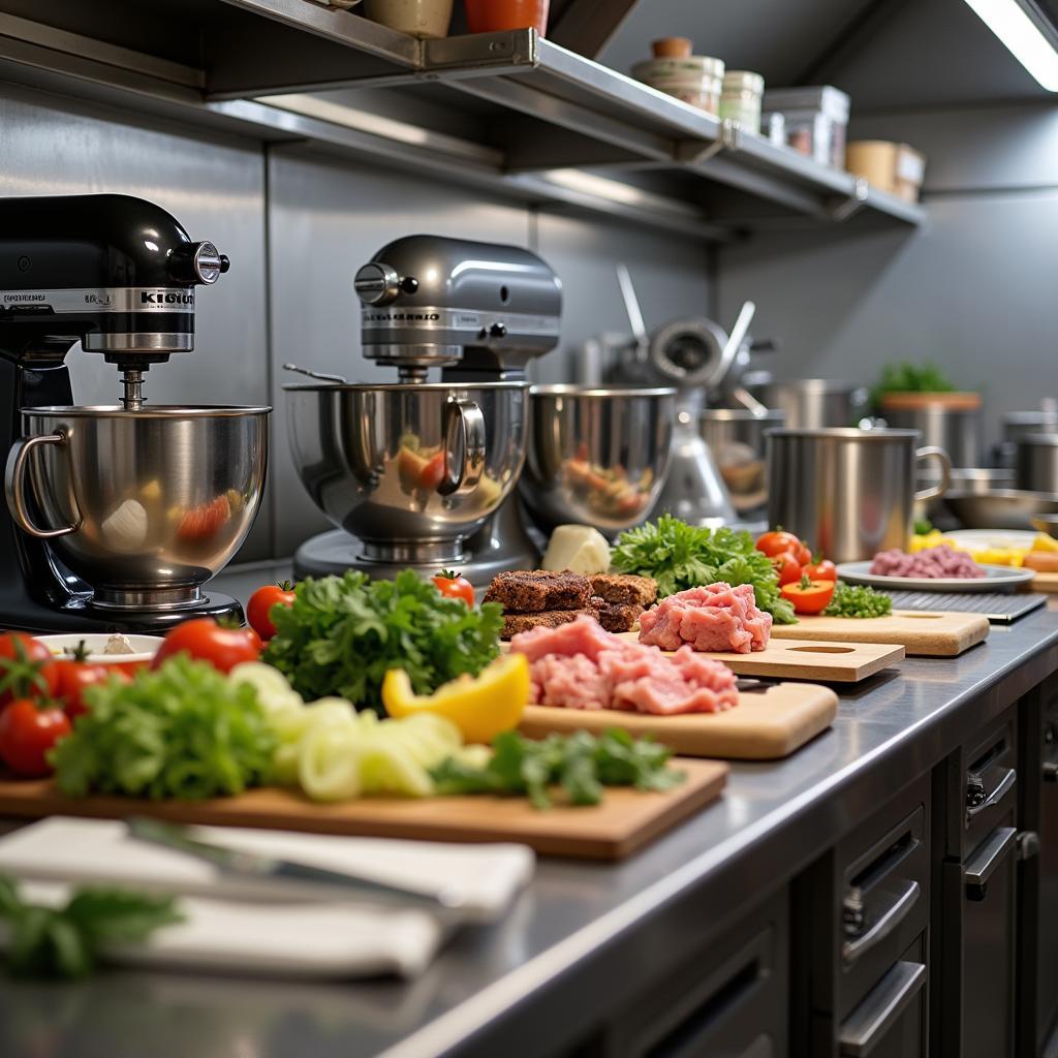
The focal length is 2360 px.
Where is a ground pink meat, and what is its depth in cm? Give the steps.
Location: (619, 673)
Opposite edges: (511, 648), (738, 694)
Apparent size = √((738 − 511)² + (694 − 648)²) = 232 px
Real size ≈ 18.7 cm
Distance from the camera = focal length × real size / apparent size = 2360 × 18.7 / 232 = 190.2 cm
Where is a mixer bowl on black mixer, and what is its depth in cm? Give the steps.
Location: (138, 495)
Opposite edges: (7, 493), (259, 497)
Apparent size = √((259 − 7)² + (497 − 493)²) = 252 px
Real size ≈ 22.1 cm
Distance from the camera = focal length × real size / apparent size = 2360 × 22.1 / 252 = 207.0 cm
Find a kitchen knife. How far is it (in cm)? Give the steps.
Location: (287, 868)
Opposite edges: (128, 830), (461, 906)
Apparent size = √((461 − 128)² + (906 − 830)²) = 342 px
Real size ≈ 21.1 cm
Distance from the camera = focal length × real size / apparent size = 2360 × 21.1 / 342 = 145.6 cm
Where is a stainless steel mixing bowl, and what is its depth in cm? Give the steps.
Location: (408, 460)
Opposite edges: (294, 458), (523, 460)
Apparent size = √((523 − 294)² + (460 − 458)²) = 229 px
Real size ≈ 23.5 cm
Distance from the camera = focal length × real size / apparent size = 2360 × 23.5 / 229 = 242.2 cm
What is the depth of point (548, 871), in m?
1.567
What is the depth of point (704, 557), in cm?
251.1
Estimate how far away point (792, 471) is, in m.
2.992
